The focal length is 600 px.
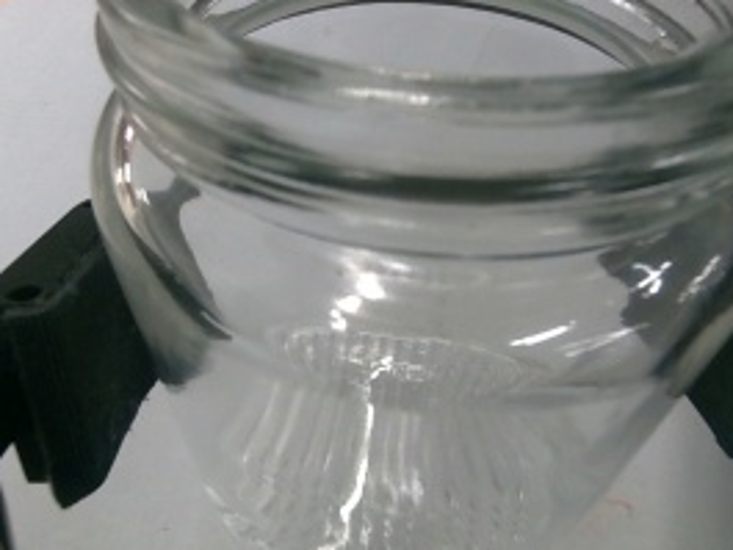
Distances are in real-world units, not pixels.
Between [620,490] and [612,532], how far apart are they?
0.048ft

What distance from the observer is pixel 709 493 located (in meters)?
0.195

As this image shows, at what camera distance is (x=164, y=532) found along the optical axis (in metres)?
0.177

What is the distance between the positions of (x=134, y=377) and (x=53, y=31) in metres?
0.339

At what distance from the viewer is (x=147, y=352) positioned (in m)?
0.092

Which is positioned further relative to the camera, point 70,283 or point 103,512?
point 103,512

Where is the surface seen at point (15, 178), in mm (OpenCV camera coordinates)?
(-159, -44, 270)

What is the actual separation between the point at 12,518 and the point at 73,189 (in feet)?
0.476

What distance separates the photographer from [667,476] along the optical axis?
0.650 feet

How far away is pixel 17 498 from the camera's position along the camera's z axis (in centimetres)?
18.1

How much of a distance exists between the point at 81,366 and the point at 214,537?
0.397 feet

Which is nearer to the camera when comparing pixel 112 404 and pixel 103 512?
pixel 112 404

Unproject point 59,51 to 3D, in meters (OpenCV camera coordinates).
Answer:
(-0.174, -0.127, 0.338)

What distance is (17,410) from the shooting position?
7.4 cm

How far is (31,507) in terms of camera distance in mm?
180

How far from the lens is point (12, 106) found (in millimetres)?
303

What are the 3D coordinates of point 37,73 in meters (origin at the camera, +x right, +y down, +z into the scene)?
(-0.178, -0.109, 0.322)

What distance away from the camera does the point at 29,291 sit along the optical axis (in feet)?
0.245
